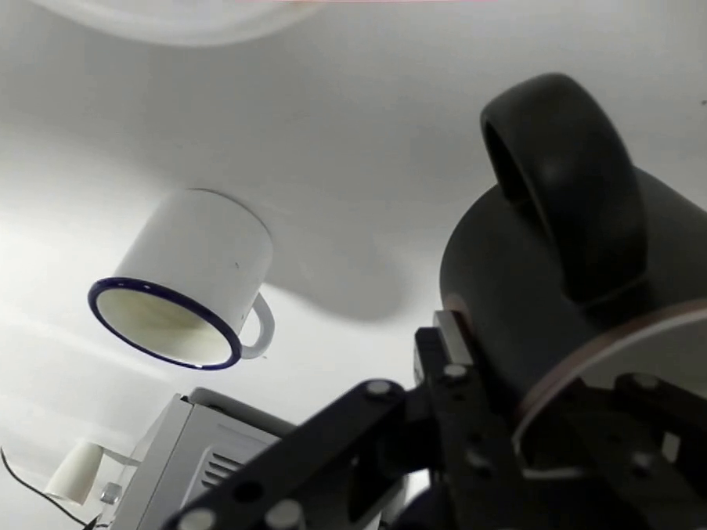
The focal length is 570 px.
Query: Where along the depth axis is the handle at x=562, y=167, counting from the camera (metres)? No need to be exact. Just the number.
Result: 0.11
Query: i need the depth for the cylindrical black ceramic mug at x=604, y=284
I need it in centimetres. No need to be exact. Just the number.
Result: 12
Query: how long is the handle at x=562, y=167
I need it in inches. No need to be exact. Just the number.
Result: 2
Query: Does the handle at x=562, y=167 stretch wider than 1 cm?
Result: Yes
